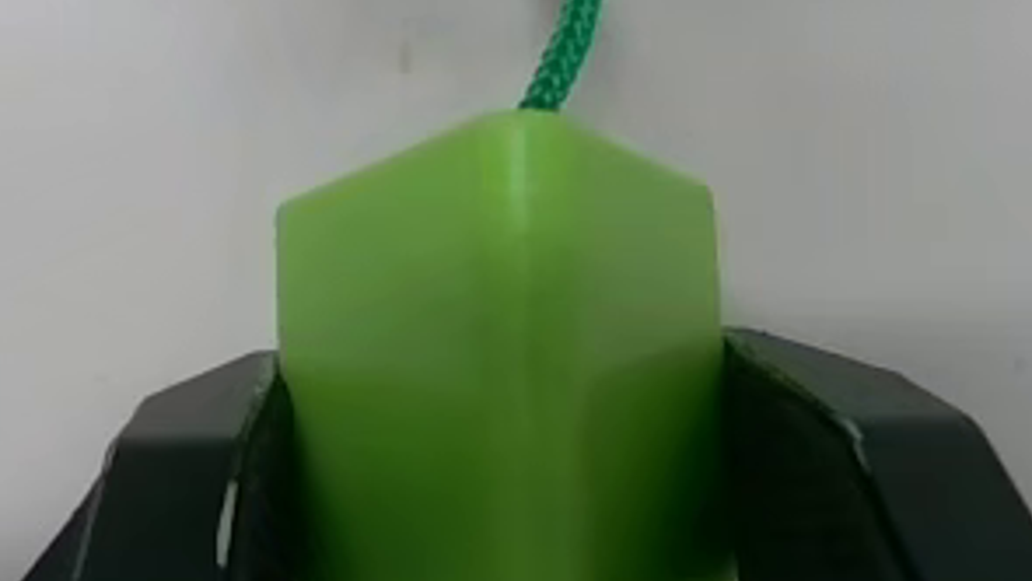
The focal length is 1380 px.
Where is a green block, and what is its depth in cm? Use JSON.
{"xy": [498, 299], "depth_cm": 8.0}
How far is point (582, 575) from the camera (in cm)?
7.7
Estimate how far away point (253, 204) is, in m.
0.105
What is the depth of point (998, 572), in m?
0.066
